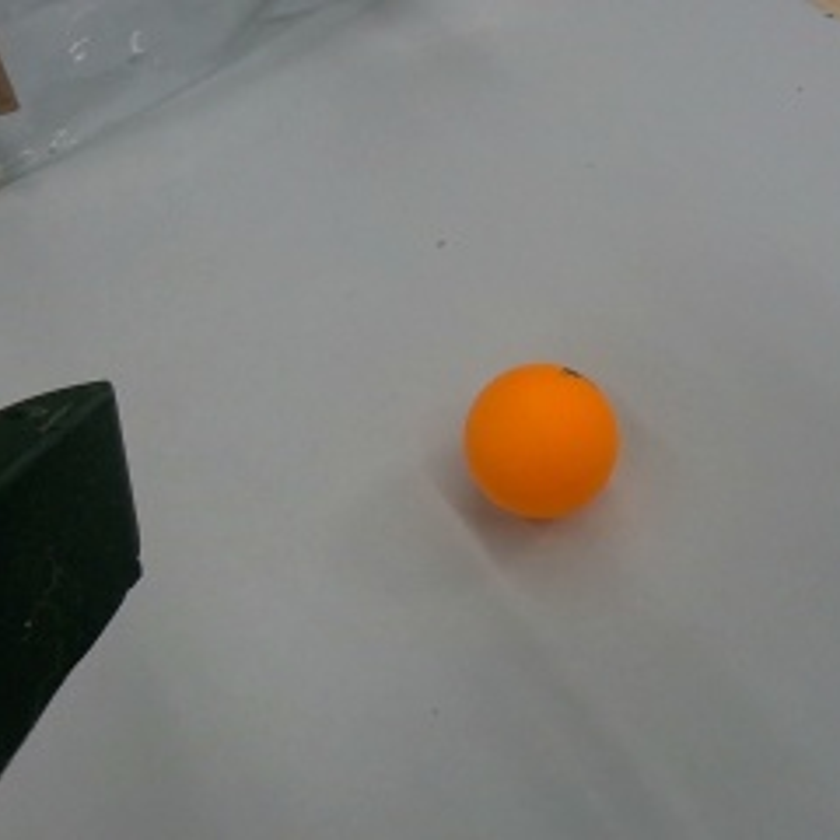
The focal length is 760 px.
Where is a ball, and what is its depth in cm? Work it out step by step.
Position in the image: (544, 435)
Edges: (463, 442), (621, 442)
Size in pixels = 621 - 463 = 158 px
Real size: about 4.0 cm
Depth = focal length * real size / size in pixels = 760 * 4.0 / 158 = 19.2 cm
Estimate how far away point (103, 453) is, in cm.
7.9
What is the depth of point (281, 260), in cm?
26.7
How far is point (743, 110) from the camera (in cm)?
29.8
